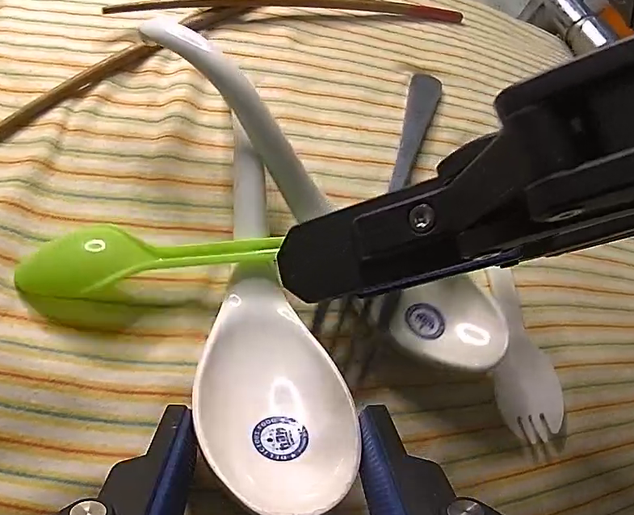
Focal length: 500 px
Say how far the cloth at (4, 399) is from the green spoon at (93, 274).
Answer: around 4.4 cm
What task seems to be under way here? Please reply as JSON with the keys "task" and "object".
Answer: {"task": "picking up or sorting utensils", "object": "spoon"}
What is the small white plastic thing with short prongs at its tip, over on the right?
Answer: A plastic spork
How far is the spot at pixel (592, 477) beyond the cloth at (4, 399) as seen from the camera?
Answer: around 4.9 cm
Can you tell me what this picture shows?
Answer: Robot grippers are among assorted spoons, a metal fork, a white spork and wooden sticks on a striped cloth.
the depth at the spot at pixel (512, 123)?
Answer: around 6.5 cm
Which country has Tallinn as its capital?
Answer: Estonia
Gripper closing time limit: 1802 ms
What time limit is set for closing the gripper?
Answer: 1802 ms
